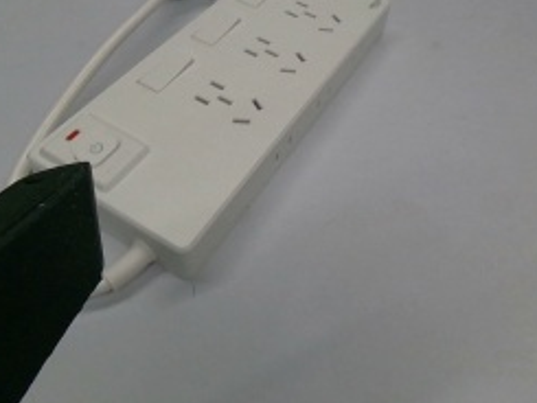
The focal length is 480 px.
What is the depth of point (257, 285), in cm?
20.1
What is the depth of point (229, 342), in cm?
18.6
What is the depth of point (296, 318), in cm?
19.4
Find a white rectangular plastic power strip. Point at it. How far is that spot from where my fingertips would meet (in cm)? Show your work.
Where the fingertips would meet: pixel (339, 202), depth ≈ 11.2 cm
White rectangular plastic power strip: pixel (187, 134), depth ≈ 21.5 cm
Forward = object depth − fingertip depth = 21.5 − 11.2 = 10.3 cm
Right of the fingertips ≈ -5.9 cm
Down from the fingertips ≈ -2.5 cm
Straight-line distance = √(forward² + right² + down²) = √(10.3² + (-5.9)² + (-2.5)²) = 12.1 cm
